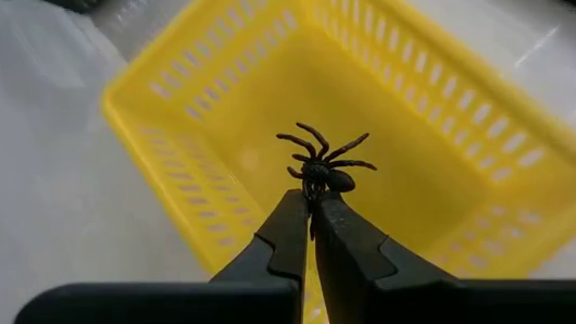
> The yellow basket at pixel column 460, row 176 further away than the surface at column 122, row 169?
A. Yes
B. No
B.
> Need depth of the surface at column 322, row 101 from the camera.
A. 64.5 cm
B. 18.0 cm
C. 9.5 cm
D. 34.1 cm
B.
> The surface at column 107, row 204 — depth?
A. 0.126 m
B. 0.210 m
B.
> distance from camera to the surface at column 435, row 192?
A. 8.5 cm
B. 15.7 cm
B.
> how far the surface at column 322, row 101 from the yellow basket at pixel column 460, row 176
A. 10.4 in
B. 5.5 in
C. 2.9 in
C.
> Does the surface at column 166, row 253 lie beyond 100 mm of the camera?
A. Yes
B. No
A.
